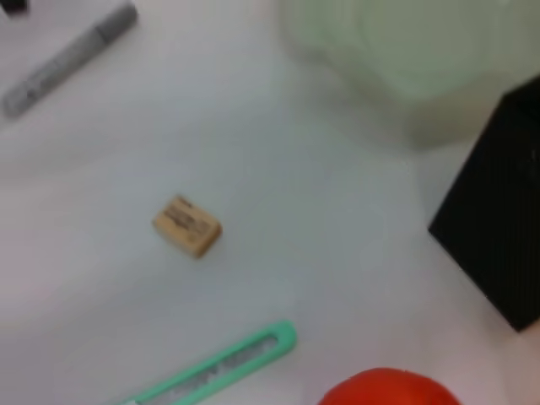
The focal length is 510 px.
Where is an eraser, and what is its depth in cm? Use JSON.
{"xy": [187, 226], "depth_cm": 28.5}
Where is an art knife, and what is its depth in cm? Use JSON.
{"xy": [215, 367], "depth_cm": 25.7}
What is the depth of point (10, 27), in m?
0.371
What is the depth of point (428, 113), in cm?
33.6
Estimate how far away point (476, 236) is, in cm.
25.8
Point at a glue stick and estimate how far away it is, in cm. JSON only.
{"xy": [68, 59], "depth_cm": 34.3}
